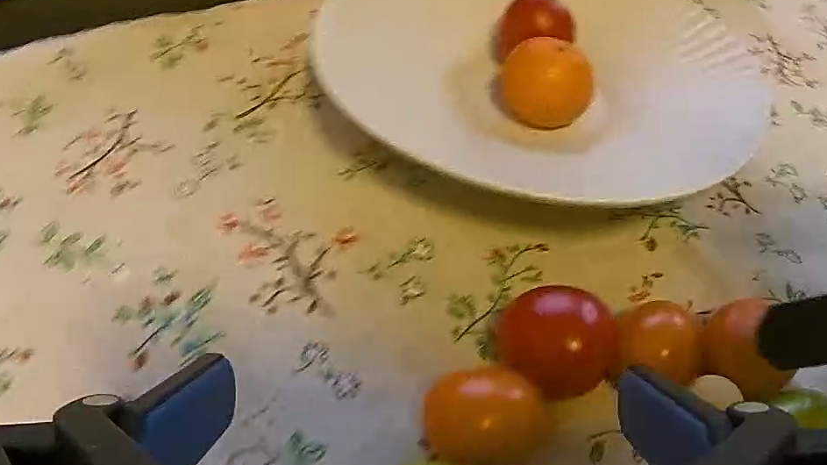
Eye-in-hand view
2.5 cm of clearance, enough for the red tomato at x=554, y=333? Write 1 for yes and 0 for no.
0
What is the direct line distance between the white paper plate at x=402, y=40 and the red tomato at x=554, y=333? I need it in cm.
17.3 cm
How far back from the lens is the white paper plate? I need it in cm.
31.0 cm
